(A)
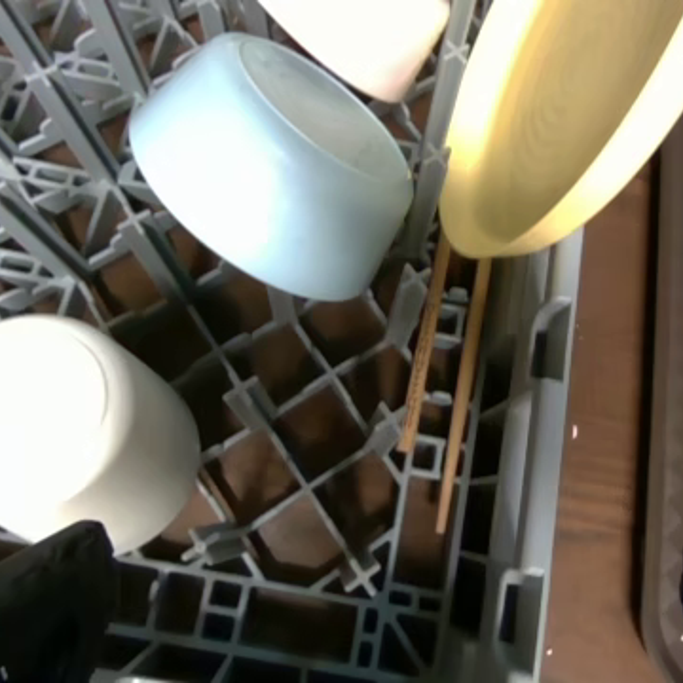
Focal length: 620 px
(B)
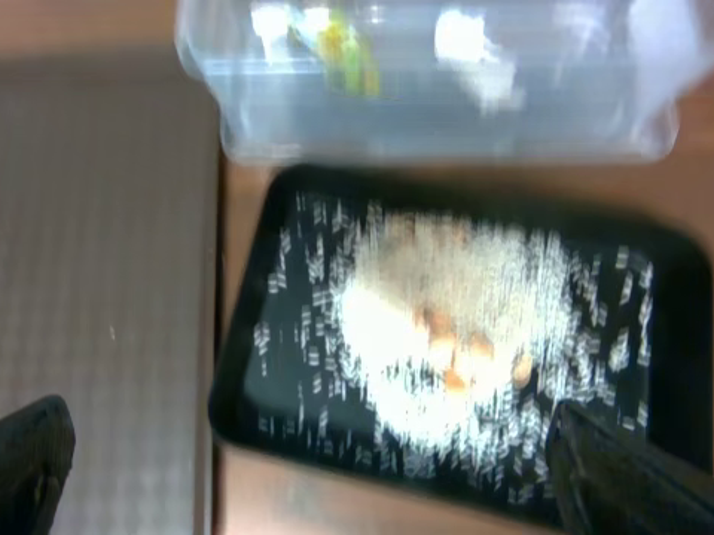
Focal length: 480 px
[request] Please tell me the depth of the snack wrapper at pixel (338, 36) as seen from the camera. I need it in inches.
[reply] Around 15.0 in.
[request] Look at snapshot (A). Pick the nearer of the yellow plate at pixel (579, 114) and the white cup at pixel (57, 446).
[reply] The white cup.
